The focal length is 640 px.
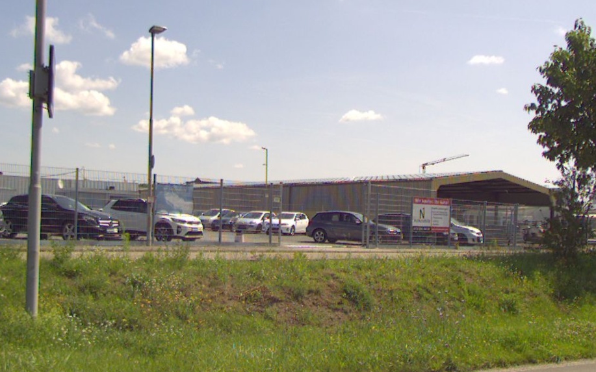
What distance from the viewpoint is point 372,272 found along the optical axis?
38.0 ft

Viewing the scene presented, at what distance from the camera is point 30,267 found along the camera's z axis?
688cm

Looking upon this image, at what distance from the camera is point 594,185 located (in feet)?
51.5

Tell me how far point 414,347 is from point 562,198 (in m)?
9.96

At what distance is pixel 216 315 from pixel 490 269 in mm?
6768

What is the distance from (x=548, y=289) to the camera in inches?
527

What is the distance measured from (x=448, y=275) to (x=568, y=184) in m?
4.78

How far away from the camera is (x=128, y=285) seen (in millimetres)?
8531

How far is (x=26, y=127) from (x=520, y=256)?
11385 mm

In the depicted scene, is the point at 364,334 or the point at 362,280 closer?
the point at 364,334

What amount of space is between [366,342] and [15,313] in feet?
13.2

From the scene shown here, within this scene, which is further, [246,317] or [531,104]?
[531,104]

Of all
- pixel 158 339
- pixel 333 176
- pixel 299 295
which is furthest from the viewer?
pixel 333 176

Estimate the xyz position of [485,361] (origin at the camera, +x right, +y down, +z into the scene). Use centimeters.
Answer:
(209, 190, 725)

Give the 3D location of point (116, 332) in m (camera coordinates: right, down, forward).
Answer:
(-2.14, 1.66, 7.31)

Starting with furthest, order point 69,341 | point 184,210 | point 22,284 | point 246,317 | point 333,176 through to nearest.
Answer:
point 333,176
point 184,210
point 246,317
point 22,284
point 69,341

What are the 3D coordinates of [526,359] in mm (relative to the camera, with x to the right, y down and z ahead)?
(2658, 1963, 7597)

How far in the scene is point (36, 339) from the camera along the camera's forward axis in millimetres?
6603

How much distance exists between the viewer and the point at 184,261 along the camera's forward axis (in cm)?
1005

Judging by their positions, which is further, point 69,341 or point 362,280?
point 362,280

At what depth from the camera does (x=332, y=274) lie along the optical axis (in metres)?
11.0

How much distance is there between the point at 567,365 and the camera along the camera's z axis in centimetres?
737

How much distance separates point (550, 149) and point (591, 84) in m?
1.88
